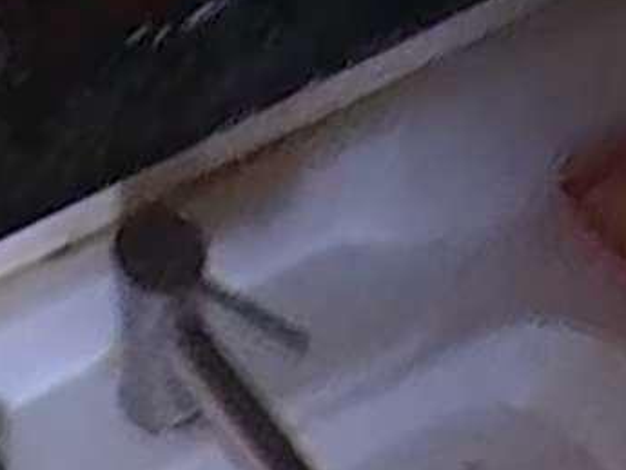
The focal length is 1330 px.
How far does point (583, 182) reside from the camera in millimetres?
786

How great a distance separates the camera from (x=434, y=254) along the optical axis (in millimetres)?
856

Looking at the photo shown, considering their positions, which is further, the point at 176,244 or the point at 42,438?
the point at 42,438

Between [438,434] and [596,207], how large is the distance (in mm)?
162

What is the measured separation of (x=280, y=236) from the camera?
82.6 centimetres

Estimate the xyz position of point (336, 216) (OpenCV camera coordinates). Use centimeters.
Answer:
(1.4, -1.1, 82.1)

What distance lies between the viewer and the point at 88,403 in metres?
0.742

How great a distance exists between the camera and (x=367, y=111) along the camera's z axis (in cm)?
71.8

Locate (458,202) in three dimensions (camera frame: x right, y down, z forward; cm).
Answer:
(8.5, -2.0, 80.7)

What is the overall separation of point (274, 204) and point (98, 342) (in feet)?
0.454

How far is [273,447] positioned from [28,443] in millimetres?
170

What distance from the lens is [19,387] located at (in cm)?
72.9

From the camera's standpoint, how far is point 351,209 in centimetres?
81.4

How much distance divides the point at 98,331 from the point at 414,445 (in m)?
0.207

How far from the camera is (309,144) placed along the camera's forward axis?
0.739m

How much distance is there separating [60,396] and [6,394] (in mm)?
31

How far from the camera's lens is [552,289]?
34.62 inches

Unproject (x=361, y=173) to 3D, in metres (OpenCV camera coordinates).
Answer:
(0.028, -0.036, 0.784)

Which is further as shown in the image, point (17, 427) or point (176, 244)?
point (17, 427)

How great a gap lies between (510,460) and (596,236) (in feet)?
0.470
